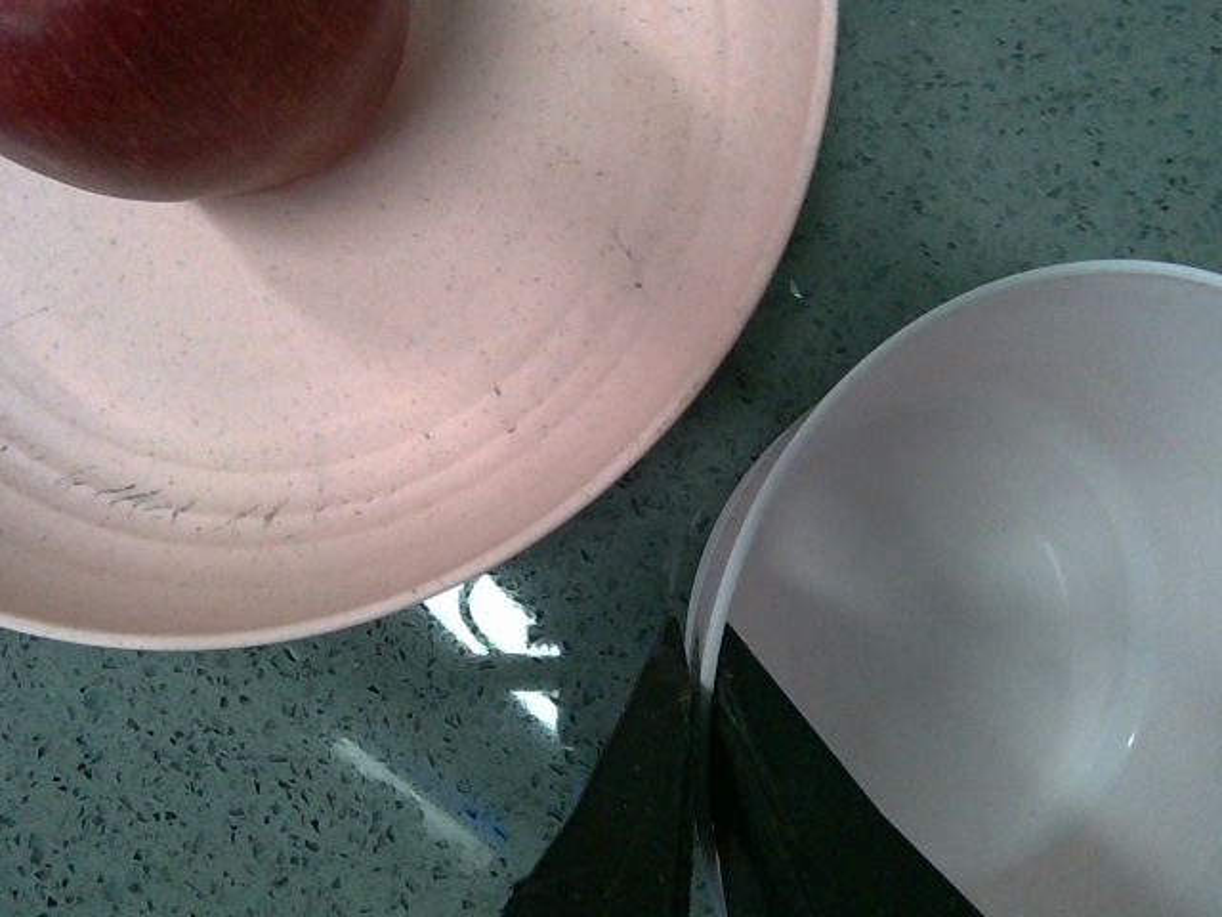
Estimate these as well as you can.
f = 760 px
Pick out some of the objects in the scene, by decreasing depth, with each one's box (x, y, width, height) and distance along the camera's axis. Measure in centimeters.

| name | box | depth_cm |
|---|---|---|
| pink plate | [0, 0, 836, 650] | 15.2 |
| red apple | [0, 0, 409, 201] | 9.5 |

